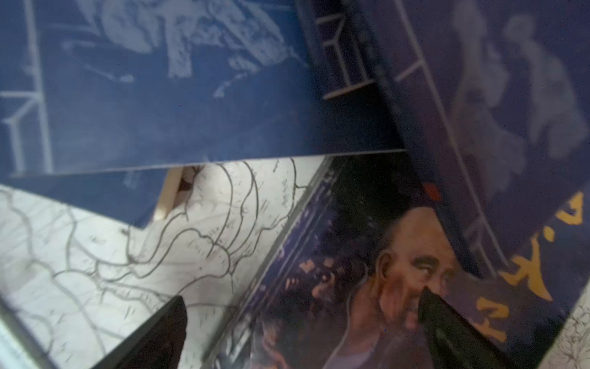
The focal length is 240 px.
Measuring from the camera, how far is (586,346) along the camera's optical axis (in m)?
0.16

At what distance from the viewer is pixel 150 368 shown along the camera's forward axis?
83 mm

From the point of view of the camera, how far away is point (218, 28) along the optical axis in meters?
0.06

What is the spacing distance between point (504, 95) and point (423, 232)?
6.0 cm

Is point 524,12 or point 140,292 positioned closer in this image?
point 524,12

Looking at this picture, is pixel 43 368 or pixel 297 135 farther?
pixel 43 368

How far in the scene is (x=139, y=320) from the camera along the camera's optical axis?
10.9 cm

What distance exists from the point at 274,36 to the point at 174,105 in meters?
0.03

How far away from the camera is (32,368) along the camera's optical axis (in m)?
0.10

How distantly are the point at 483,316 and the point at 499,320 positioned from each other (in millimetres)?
10

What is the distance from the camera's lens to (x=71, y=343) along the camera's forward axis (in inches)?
4.17

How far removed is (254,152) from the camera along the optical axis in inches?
2.76

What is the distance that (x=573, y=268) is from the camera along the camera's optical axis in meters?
0.12

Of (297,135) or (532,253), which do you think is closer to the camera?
(297,135)

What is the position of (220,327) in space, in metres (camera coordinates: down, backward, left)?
(0.062, -0.116, 0.034)

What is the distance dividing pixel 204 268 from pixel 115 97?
72 mm

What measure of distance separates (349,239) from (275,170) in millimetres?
42

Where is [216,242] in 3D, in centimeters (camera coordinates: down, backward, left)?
(2.4, -10.7, 3.4)

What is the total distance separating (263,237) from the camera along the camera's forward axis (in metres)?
0.11

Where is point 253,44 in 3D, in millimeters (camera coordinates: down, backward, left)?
(-35, -64, 11)

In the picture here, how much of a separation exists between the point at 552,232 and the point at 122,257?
0.659 ft
